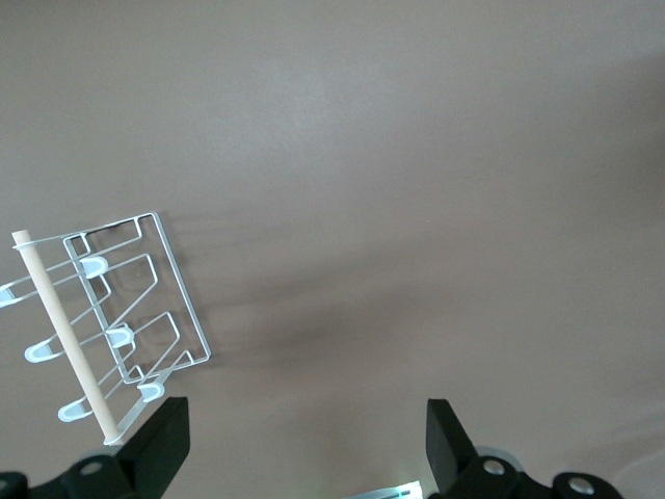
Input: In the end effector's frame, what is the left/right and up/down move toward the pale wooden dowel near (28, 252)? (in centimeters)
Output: 28.5 centimeters to the left, 4.5 centimeters up
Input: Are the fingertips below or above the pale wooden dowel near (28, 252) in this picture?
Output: below
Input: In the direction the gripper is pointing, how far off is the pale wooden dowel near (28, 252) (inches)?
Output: 8.8 inches
